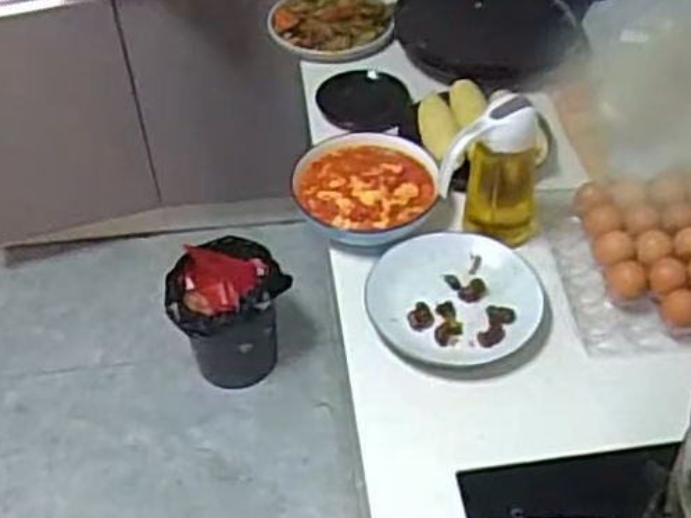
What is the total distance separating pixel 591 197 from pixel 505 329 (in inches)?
9.41

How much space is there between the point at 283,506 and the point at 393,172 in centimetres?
100.1

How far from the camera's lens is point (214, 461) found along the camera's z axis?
79.34 inches

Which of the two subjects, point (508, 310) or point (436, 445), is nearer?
point (436, 445)

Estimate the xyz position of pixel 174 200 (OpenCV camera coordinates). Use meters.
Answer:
(-0.496, -0.169, 2.543)

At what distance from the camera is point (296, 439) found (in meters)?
2.022

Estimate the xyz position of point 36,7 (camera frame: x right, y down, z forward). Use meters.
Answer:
(-0.703, -0.572, 1.978)

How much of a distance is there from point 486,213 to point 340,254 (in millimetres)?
207

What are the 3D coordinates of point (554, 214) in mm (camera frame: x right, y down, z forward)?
(283, -60, 1193)

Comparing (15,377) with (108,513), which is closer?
(108,513)

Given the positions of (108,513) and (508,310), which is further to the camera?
(108,513)

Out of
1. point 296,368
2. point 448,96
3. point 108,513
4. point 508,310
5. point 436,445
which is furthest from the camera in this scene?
point 296,368

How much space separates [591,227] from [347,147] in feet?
1.158

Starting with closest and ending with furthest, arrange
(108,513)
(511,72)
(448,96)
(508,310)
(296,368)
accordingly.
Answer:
(508,310), (448,96), (511,72), (108,513), (296,368)

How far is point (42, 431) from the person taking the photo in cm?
211.6

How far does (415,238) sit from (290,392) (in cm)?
106.3

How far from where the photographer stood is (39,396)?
7.122 feet

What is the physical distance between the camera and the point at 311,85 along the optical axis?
5.223 ft

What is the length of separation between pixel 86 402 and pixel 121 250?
1.847ft

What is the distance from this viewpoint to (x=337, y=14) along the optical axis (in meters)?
1.535

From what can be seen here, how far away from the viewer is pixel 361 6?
1481 mm

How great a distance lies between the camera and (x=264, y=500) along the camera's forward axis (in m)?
1.945

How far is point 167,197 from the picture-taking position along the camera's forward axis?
2540 mm
